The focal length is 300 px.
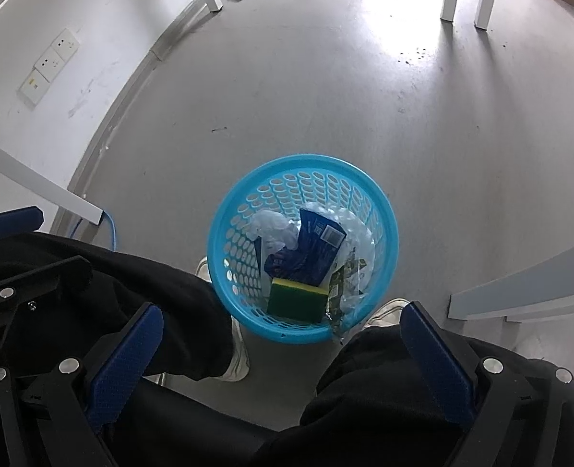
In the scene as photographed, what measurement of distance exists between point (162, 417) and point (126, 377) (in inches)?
6.43

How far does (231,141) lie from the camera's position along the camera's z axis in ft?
2.466

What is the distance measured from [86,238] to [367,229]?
797mm

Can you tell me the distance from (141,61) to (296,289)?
3.389 ft

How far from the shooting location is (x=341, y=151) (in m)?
0.682

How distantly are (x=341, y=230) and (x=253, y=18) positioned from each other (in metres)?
1.020

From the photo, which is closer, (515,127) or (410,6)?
(515,127)

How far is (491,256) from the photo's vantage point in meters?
0.536

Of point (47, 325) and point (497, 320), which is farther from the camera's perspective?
point (497, 320)

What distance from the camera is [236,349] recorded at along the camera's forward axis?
50.3cm

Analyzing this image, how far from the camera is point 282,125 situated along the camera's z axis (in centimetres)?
73.8

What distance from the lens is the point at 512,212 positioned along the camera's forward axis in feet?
1.811

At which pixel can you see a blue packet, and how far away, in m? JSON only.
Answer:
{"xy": [307, 249], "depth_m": 0.446}

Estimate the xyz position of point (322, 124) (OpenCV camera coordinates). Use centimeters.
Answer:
(9.1, -28.0, 71.8)

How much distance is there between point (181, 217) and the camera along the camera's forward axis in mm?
708

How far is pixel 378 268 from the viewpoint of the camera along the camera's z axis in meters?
0.367

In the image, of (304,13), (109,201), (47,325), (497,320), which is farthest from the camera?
(304,13)

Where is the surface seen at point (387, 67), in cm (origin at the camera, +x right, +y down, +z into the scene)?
(30.4, -49.5, 74.4)
